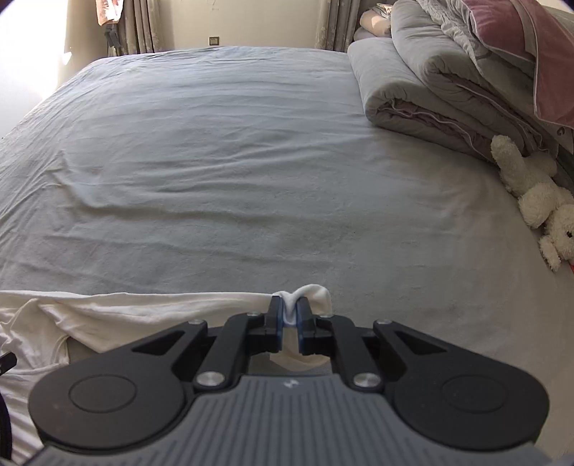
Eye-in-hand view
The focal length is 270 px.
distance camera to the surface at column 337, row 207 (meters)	0.365
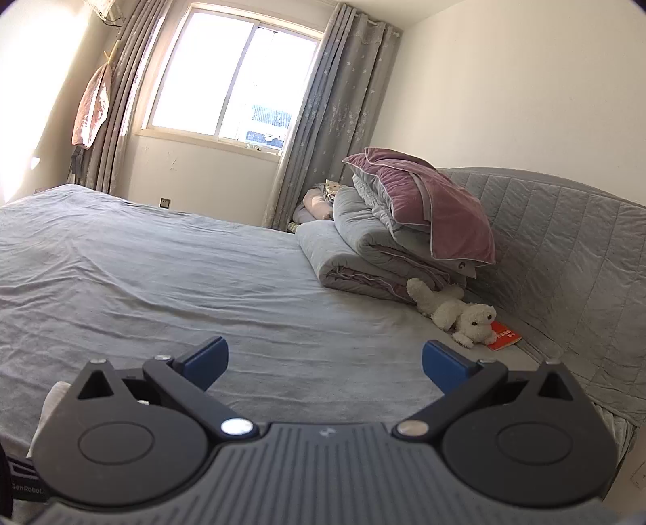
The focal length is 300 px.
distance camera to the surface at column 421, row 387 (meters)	0.545
